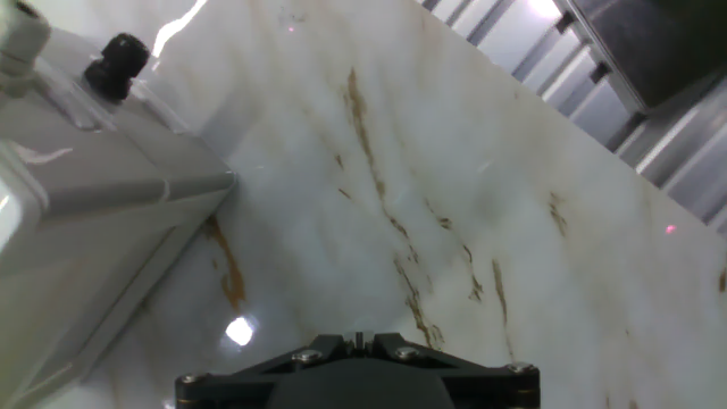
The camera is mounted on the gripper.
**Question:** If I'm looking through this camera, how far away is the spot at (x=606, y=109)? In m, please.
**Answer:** 0.348

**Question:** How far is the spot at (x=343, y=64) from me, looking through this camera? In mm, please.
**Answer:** 372

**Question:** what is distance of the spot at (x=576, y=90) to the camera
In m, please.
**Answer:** 0.350

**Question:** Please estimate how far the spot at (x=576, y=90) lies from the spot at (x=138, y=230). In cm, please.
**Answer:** 29.6

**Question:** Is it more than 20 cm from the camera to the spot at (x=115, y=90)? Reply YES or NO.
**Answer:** YES

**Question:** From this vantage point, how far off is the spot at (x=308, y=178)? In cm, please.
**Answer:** 38.5

